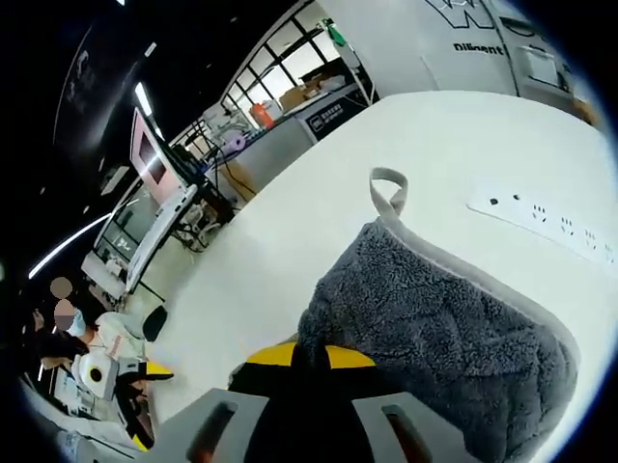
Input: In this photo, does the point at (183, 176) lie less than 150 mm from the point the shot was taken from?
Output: no
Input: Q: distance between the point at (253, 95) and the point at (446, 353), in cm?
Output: about 547.7 cm
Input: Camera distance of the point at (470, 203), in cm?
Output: about 16.9 cm
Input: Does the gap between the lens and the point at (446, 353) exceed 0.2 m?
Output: no
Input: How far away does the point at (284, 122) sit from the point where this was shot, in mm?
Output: about 1545 mm
